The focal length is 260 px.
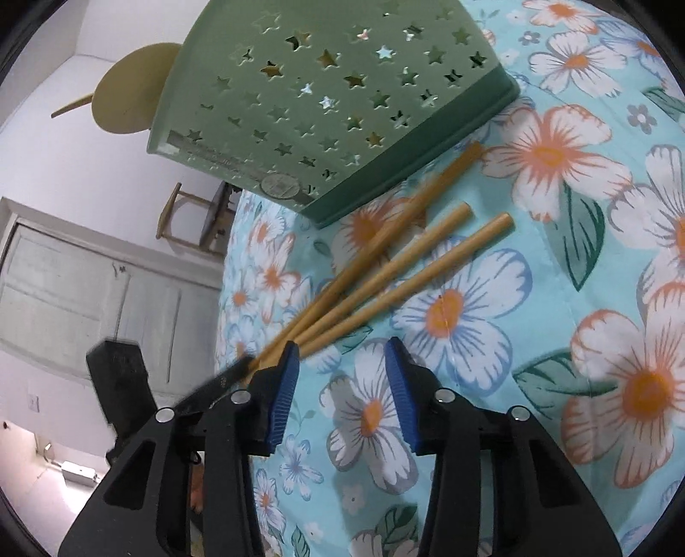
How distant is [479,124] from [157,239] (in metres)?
1.613

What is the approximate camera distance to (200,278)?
1.614 m

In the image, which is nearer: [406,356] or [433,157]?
[406,356]

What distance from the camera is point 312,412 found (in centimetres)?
14.5

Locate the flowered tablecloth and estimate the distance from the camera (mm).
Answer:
(556, 256), 70 mm

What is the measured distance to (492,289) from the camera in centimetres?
8.9

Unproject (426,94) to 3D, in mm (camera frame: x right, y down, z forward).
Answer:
(43, -93, 100)

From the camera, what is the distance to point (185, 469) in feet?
0.171

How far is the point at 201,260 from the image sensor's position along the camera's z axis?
1.476m

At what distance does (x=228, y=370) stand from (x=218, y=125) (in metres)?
0.192

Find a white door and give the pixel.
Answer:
[86, 300]

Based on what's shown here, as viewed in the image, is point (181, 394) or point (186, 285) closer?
point (181, 394)

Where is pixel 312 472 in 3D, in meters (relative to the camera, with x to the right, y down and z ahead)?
(-0.016, 0.116, 0.130)

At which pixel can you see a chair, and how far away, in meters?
[192, 218], 1.486 meters

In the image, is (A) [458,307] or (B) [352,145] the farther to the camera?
(B) [352,145]

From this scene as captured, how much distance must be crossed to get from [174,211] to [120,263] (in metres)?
0.526

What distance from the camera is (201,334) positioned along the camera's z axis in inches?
63.36

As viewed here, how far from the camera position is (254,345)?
8.80 inches

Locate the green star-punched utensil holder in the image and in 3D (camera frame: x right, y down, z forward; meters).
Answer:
[342,99], at (0.002, -0.087, 0.103)

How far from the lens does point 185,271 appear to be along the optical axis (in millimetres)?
1523

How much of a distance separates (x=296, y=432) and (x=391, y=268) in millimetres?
120
